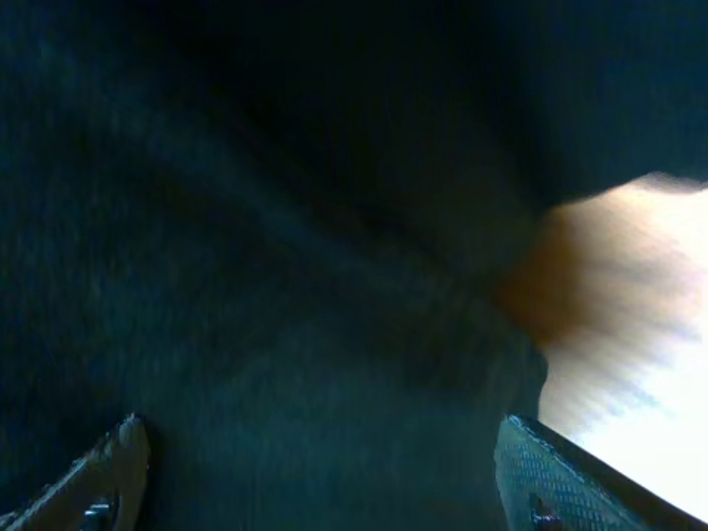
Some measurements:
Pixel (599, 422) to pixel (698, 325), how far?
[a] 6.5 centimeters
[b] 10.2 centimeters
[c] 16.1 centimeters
[a]
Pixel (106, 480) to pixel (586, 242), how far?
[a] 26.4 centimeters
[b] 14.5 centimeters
[a]
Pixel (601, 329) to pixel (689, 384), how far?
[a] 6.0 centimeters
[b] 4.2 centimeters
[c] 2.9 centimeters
[b]
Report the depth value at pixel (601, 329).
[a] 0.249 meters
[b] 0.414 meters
[a]
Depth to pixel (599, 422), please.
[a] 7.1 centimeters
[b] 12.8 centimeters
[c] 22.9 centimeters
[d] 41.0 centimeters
[c]
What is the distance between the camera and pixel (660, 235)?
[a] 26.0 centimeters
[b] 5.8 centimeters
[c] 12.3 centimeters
[a]
